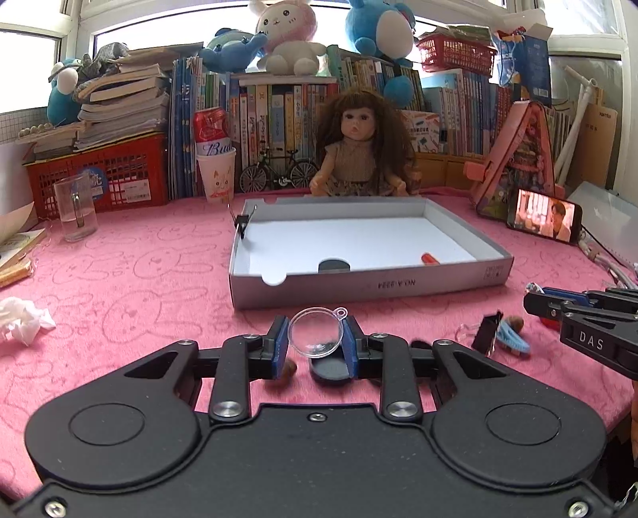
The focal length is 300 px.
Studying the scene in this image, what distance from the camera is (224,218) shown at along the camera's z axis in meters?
0.47

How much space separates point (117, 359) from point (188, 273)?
140 mm

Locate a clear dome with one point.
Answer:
(315, 334)

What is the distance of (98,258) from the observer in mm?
332

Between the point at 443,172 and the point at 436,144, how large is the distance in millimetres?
72

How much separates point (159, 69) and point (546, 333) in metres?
0.73

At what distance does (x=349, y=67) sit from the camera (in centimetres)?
59.6

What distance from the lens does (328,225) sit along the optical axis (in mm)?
445

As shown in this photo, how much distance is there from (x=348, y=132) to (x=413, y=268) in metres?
0.35

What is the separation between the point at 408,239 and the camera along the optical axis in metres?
0.41

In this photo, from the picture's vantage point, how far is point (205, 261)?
33.7 cm

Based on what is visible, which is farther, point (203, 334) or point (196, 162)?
point (196, 162)

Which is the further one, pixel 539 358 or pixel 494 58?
pixel 494 58

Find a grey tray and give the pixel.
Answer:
(370,283)

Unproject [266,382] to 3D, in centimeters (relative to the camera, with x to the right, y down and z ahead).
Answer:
(-3.4, 8.9, 18.6)

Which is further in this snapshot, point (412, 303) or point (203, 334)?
point (412, 303)

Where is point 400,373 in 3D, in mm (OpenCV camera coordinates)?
(23, 34, 76)

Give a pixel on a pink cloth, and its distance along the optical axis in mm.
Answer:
(119, 279), 290 mm

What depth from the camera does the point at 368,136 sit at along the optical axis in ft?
1.72

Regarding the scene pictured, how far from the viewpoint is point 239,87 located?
543 mm
